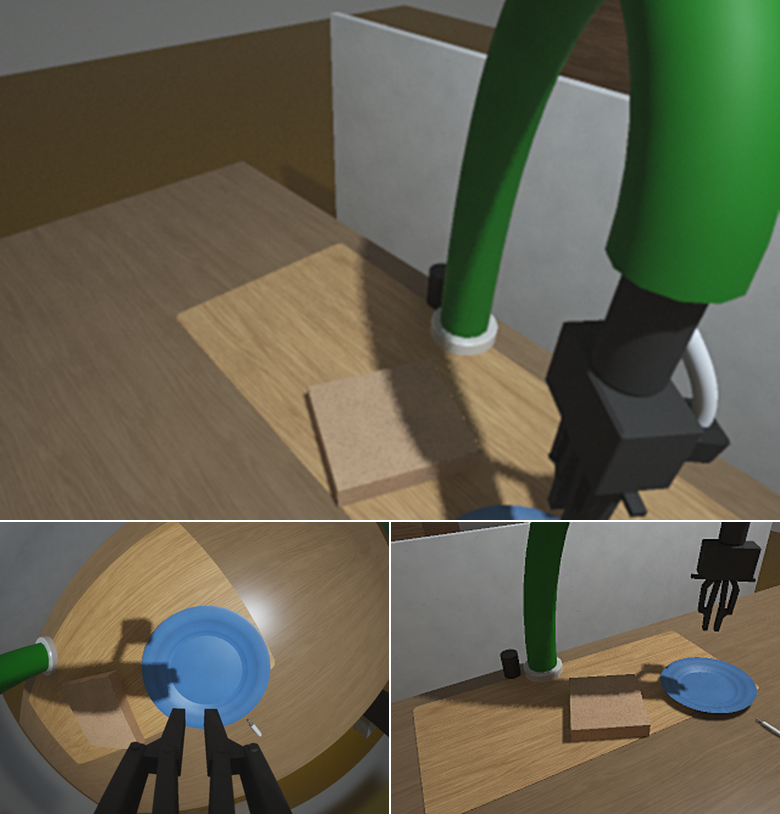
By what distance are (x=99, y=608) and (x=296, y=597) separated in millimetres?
327

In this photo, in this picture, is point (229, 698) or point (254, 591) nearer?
point (254, 591)

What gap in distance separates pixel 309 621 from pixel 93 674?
0.400 metres

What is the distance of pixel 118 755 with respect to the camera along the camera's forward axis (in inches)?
12.22

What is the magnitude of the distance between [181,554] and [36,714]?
65.2cm

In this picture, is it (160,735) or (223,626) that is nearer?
(223,626)

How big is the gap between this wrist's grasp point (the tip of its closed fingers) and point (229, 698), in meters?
0.150

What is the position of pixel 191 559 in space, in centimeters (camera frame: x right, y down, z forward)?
(-0.5, -15.8, 18.3)

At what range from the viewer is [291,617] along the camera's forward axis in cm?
20.0

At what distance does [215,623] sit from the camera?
199 millimetres

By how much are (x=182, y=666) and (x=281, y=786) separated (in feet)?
8.593

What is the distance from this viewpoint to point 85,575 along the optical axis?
7.54 inches

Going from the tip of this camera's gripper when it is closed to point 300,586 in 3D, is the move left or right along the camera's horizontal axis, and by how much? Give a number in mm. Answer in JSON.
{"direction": "right", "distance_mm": 174}

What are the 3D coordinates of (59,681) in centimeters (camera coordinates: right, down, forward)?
(-31.8, 3.2, 25.7)

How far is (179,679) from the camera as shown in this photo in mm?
233

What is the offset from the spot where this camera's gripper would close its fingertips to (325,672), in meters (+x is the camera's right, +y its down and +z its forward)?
(0.259, -0.024, 0.123)

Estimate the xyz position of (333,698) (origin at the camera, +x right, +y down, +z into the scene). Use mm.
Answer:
(315, 70, 238)

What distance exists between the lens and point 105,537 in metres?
0.343

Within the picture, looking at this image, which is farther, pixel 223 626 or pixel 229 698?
pixel 229 698

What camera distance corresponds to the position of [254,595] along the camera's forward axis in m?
0.196

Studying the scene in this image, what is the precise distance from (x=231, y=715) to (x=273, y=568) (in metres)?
0.247

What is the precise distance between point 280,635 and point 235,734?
197 millimetres

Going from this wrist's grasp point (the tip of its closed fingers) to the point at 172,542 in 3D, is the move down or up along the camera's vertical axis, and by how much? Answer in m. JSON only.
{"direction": "up", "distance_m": 0.224}

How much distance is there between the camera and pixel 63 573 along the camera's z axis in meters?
0.337

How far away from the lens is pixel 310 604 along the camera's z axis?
0.190 meters
